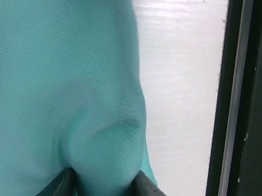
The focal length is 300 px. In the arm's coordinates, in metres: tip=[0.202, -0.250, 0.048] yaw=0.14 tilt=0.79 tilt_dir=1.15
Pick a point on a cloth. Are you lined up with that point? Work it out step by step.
Cloth: at (35, 68)
Going straight down, the gripper lands at: (102, 177)
Offset right in the image ≈ -0.028 m
Offset up in the image ≈ 0.052 m
Image right, in the arm's axes = (cos(yaw), sin(yaw)) = (cos(0.14), sin(0.14)) = (0.990, 0.140)
Image up, in the arm's axes = (-sin(yaw), cos(yaw)) = (-0.140, 0.990)
Move = offset right × image right + offset up × image up = -0.028 × (0.990, 0.140) + 0.052 × (-0.140, 0.990) = (-0.035, 0.048) m
Goal = tip + move = (0.202, -0.250) + (-0.035, 0.048) = (0.167, -0.202) m
Length of the move = √((-0.035)² + 0.048²) = 0.059 m
Lined up (within 0.02 m)? 0.059 ≥ 0.02, so no
